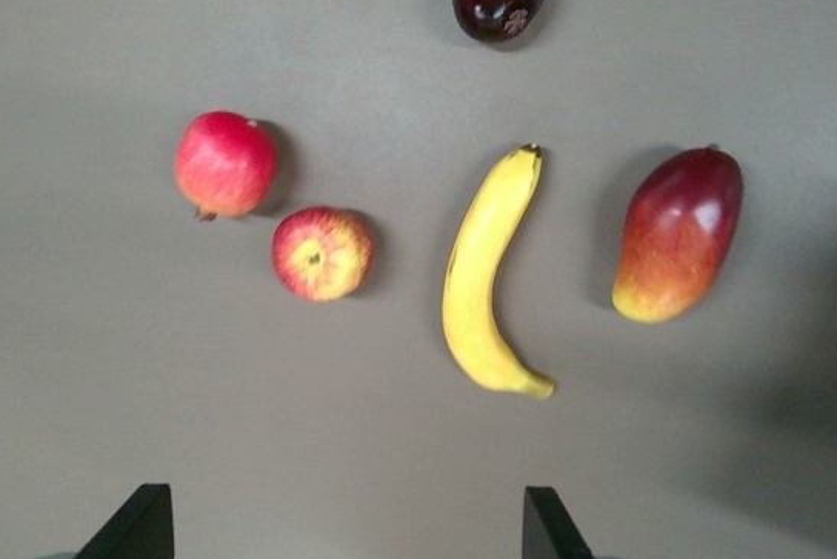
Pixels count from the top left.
In the photo, the banana at (477, 345) is found to the right of the gripper.
In the gripper's forward direction, the gap from the tips to the larger red fruit at (682, 216) measures twenty-two centimetres.
The apple at (323, 245) lies to the gripper's left.
To face the larger red fruit at (682, 216) head-on, the hand should translate twenty centimetres to the right and nine centimetres up.
